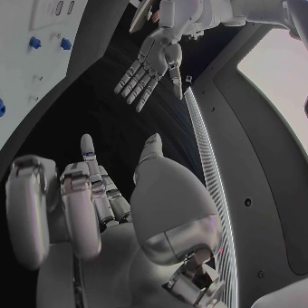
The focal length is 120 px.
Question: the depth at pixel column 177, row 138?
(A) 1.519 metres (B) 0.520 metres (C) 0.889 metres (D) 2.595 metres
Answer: A

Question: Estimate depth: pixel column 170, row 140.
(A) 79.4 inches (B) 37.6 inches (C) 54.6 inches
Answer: C

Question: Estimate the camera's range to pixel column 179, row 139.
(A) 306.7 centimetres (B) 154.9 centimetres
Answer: B

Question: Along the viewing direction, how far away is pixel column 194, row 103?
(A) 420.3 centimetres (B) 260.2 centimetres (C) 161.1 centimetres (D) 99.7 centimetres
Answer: B

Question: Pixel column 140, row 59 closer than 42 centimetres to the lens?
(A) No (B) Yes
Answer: B

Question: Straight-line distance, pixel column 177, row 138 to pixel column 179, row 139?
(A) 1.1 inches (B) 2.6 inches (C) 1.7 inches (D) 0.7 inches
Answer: C

